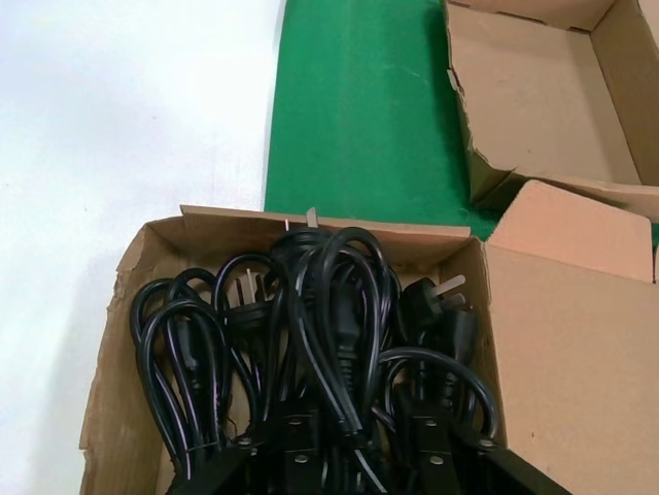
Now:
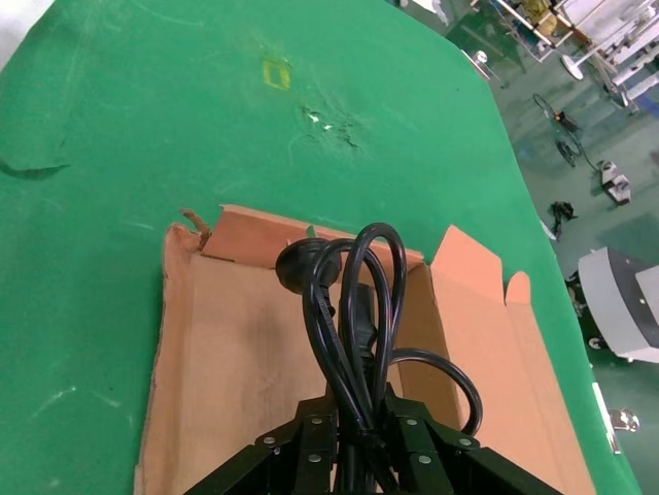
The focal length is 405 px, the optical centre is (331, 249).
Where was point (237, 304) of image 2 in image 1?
[475, 32]
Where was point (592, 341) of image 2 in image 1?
out of view
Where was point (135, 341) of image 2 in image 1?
[419, 47]
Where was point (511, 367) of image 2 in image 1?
out of view
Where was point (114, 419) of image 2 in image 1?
[417, 81]
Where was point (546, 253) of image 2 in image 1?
out of view
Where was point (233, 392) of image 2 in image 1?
[482, 78]
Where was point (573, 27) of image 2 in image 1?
out of view
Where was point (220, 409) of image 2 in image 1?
[477, 85]
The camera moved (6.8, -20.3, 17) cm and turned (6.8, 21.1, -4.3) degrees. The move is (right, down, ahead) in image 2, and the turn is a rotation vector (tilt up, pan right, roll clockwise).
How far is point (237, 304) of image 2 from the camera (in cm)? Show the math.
In image 1: (475, 32)
Lens distortion: small
Without the rotation = (475, 32) rotated by (-6.8, -21.1, 4.3) degrees = (329, 106)
Shift in y = 106 - 304 = -198 px
Pixels from centre = 106 - 249 = -143 px
Depth = (focal length * move down - pixels from centre * move ahead) / shift = (405 * (-20.3) - (-143) * 17) / (-198) = (-8221.5 - (-2431)) / (-198) = -5790.5 / (-198) = 29.2 cm
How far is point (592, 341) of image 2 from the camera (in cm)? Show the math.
In image 1: out of view, so can't triangulate
Depth: about 198.9 cm
